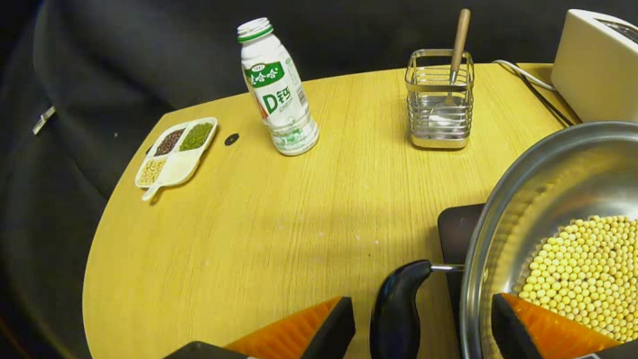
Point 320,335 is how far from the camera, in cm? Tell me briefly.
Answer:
Point 320,335 appears at a camera distance of 10.6 cm.
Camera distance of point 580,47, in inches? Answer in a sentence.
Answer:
From where the picture was taken, point 580,47 is about 9.1 in away.
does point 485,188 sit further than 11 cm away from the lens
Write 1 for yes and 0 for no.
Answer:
1
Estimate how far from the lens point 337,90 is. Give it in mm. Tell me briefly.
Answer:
The distance between the lens and point 337,90 is 499 mm.
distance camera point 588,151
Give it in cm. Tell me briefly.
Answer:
Looking through the camera, point 588,151 is about 13.0 cm away.
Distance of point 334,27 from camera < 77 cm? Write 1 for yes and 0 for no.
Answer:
1
